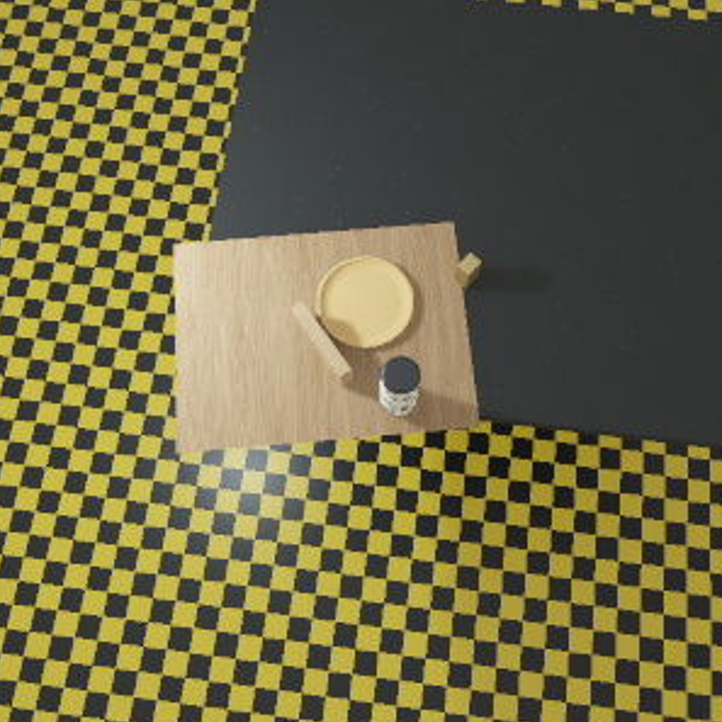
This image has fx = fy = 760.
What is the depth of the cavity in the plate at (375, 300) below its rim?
0.9 cm
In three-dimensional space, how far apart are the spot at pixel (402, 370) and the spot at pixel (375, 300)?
20.4 cm
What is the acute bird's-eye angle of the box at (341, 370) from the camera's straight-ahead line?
32°
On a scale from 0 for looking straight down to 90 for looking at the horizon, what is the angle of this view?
17°
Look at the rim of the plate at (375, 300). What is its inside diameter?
14.1 cm
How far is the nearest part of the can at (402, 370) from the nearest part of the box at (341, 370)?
4.7 cm
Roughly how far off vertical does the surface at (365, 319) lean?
90°
